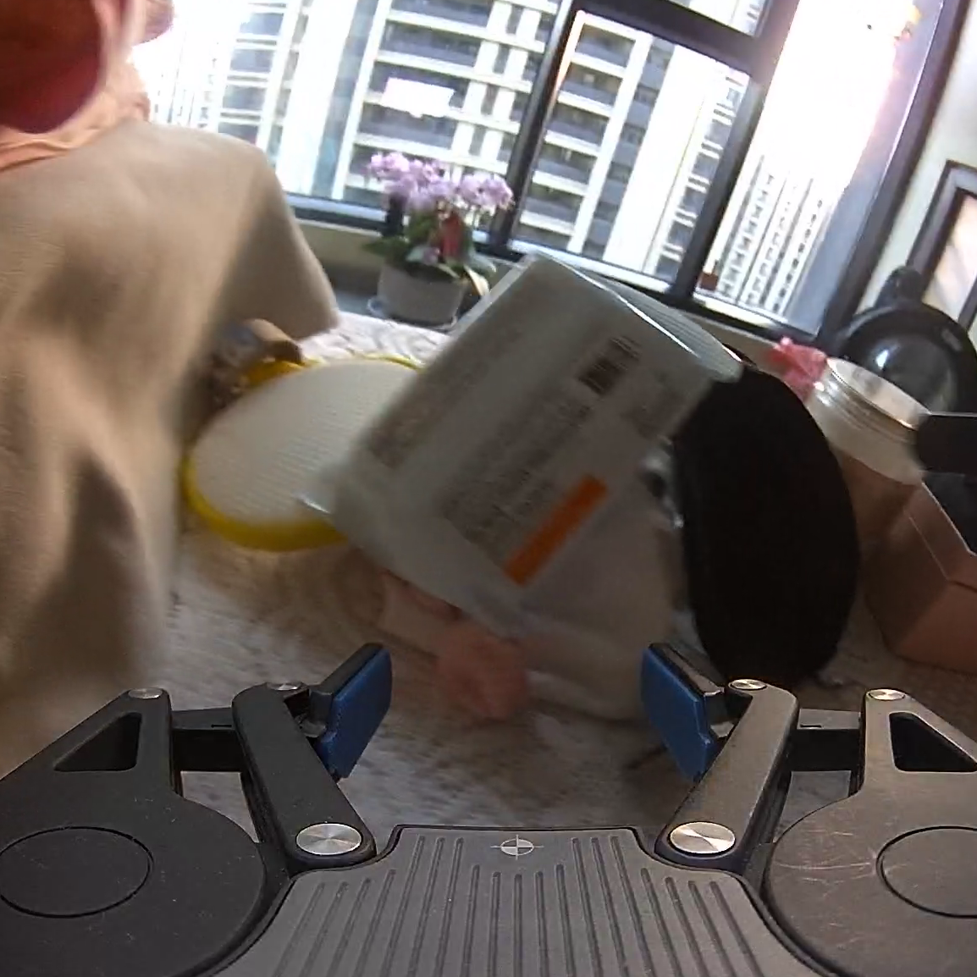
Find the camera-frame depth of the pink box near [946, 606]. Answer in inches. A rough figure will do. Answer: Roughly 10 in.
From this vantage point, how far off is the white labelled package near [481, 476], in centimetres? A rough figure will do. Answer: Looks like 19 cm.
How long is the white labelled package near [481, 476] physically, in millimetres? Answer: Looks like 116 mm.
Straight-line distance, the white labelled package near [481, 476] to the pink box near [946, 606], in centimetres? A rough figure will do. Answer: Approximately 24 cm.
